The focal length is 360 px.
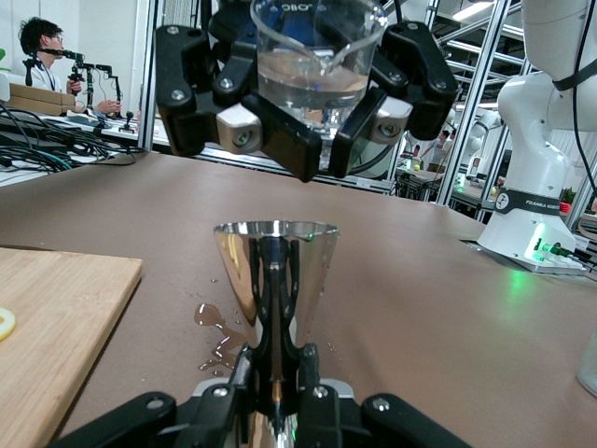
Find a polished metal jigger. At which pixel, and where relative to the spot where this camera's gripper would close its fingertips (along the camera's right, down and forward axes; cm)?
(277, 281), offset (0.3, -4.6, -5.1)

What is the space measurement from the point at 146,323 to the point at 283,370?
224mm

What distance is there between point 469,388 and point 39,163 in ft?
3.028

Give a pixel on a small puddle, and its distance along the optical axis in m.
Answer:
(232, 339), 0.311 m

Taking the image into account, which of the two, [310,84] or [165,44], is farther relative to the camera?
[165,44]

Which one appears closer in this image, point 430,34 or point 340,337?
point 430,34

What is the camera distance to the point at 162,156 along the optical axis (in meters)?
1.280

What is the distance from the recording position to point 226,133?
7.31 inches

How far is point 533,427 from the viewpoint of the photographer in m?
0.279

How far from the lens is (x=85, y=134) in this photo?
1099mm

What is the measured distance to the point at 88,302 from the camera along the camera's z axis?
288mm

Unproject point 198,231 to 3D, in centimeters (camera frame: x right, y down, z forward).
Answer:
(-16.2, 0.6, 56.5)

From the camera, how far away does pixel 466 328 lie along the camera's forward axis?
425 millimetres

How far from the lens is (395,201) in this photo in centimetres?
133.7

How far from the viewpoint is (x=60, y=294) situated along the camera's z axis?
292 millimetres

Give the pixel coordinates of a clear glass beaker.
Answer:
(317, 56)

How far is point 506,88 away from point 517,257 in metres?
0.382

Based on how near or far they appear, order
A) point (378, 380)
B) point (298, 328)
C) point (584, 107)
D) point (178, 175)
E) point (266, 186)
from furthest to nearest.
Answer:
point (266, 186) > point (178, 175) > point (584, 107) > point (378, 380) > point (298, 328)

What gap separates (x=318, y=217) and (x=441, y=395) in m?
0.572

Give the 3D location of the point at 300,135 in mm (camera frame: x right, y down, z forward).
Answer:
(0, -45, 178)
